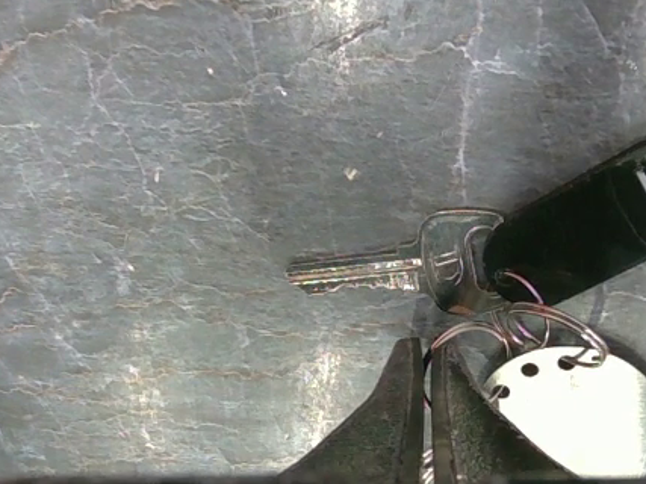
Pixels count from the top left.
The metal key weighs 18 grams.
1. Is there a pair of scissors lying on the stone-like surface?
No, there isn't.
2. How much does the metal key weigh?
18 grams
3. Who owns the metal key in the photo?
I can't tell from the photo who owns the key.
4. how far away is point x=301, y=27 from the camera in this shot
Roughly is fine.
13 centimetres.
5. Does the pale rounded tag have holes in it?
Yes, the pale tag has small holes near its edge.
